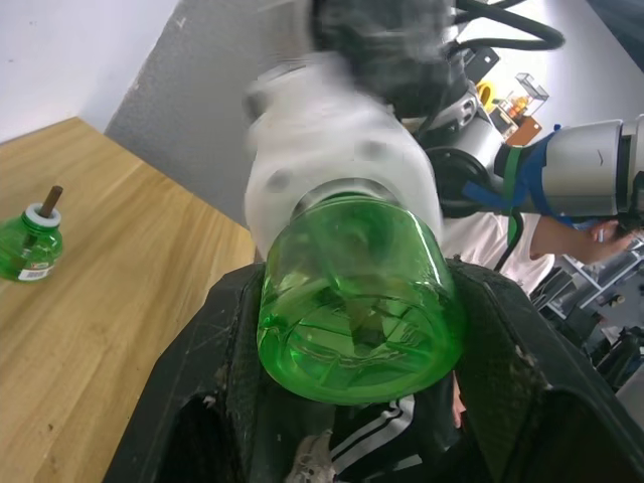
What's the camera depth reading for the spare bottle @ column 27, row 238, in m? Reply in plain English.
From the viewpoint of this photo, the spare bottle @ column 27, row 238 is 0.279 m away.

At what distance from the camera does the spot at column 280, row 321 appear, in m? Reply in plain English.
Measured from the camera, the spot at column 280, row 321 is 0.080 m away.

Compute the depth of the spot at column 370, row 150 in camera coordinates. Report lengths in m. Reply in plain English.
The estimated depth of the spot at column 370, row 150 from the camera is 0.115 m.

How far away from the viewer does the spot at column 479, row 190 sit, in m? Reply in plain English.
The spot at column 479, row 190 lies at roughly 0.276 m from the camera.

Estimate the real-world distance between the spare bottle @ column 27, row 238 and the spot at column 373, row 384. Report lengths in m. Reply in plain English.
In the real scene, the spare bottle @ column 27, row 238 and the spot at column 373, row 384 are separated by 0.294 m, point to point.

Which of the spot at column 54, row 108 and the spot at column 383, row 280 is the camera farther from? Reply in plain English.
Ranking the spot at column 54, row 108 and the spot at column 383, row 280 by depth, the farther comes out as the spot at column 54, row 108.

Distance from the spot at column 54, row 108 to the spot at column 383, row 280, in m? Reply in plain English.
The Euclidean distance from the spot at column 383, row 280 to the spot at column 54, row 108 measures 0.523 m.

